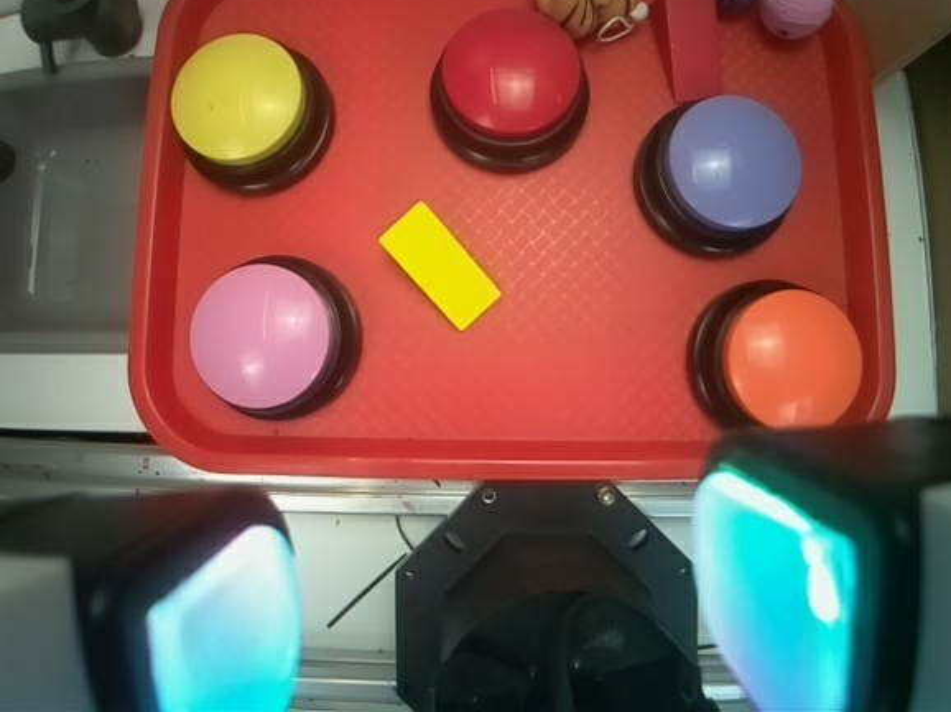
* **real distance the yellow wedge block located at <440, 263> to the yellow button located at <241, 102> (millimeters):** 126
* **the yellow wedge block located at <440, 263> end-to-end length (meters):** 0.064
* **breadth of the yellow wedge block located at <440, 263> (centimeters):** 3.1
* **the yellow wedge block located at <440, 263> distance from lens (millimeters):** 276
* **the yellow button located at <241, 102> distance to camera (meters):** 0.261
